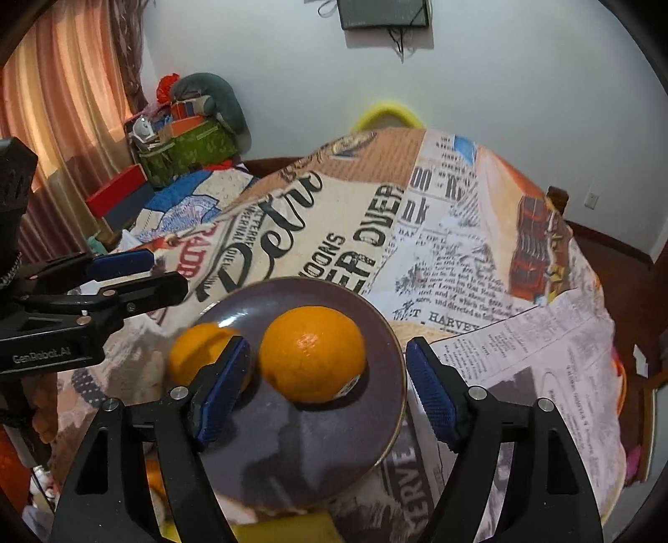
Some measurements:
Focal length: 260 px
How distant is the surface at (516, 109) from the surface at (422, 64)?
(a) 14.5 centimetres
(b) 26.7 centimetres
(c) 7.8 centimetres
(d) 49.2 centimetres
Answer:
(d)
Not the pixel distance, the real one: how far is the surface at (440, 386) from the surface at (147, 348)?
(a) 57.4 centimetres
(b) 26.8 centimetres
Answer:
(b)
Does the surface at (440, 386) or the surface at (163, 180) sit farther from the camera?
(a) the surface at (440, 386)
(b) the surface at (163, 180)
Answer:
(b)
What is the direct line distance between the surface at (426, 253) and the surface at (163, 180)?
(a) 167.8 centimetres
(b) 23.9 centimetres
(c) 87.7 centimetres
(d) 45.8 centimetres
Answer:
(a)
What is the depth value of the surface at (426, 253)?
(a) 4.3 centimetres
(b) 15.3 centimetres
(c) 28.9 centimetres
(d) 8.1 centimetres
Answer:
(c)
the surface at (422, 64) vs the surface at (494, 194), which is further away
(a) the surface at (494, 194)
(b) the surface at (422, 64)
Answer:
(b)
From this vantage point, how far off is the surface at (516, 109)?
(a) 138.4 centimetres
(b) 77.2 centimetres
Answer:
(b)
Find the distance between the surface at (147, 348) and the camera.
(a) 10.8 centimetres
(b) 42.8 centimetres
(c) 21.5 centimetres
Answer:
(c)
